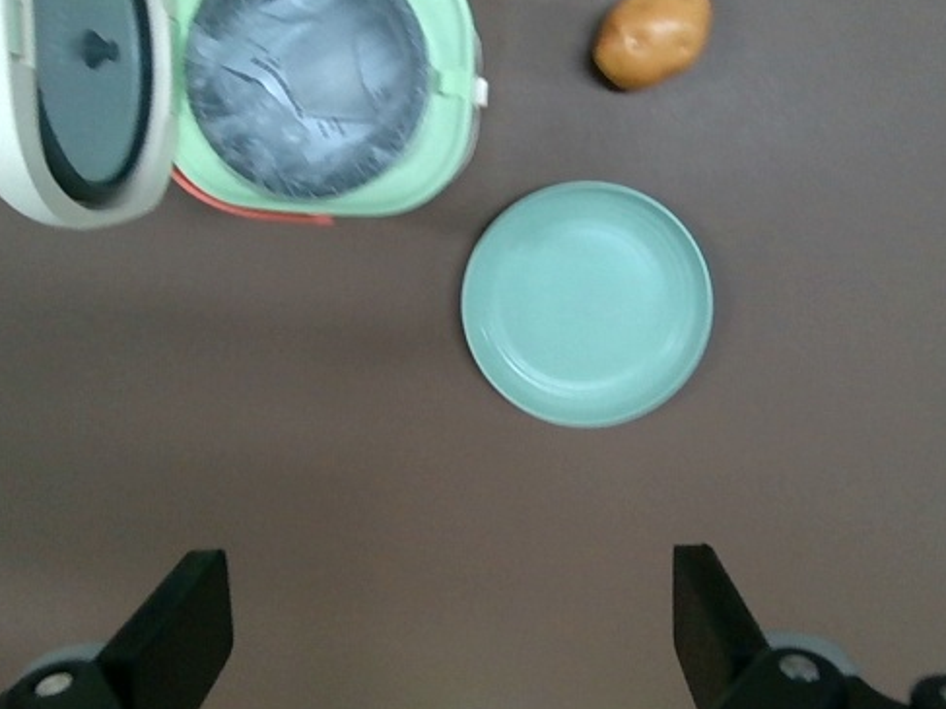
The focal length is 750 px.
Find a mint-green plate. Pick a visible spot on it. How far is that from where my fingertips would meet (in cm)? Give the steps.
Where the fingertips would meet: pixel (459, 538), depth ≈ 15.5 cm
Mint-green plate: pixel (589, 302), depth ≈ 61.0 cm
Forward = object depth - fingertip depth = 61.0 - 15.5 = 45.5 cm
Right of the fingertips ≈ 7.8 cm
Down from the fingertips ≈ -3.6 cm
Total distance = sqrt(forward^2 + right^2 + down^2) = sqrt(45.5^2 + 7.8^2 + (-3.6)^2) = 46.3 cm
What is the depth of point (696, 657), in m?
0.121
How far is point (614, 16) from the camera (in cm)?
53.7
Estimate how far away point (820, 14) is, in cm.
57.0
